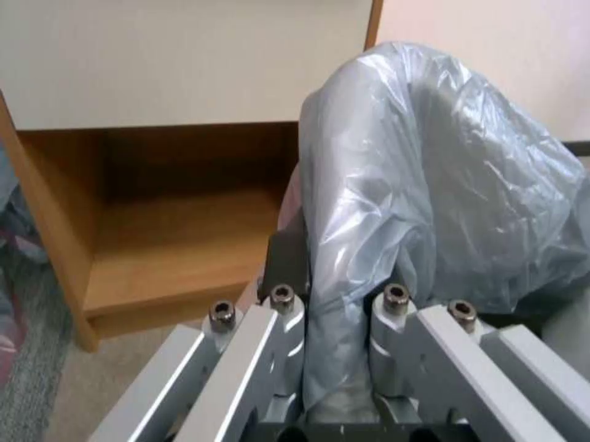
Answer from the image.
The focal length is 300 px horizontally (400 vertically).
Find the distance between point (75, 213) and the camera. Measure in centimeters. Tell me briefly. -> Point (75, 213) has a depth from the camera of 42 centimeters.
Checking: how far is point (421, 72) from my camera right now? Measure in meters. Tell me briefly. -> From the lens, point (421, 72) is about 0.12 meters away.
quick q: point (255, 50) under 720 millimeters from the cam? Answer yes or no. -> Yes.
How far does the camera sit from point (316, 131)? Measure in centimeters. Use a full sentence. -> In this image, the depth of point (316, 131) is roughly 11 centimeters.
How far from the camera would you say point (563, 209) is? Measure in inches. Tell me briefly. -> Point (563, 209) is at a depth of 6 inches.
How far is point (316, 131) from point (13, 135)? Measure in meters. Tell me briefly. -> The distance of point (316, 131) from point (13, 135) is about 0.34 meters.
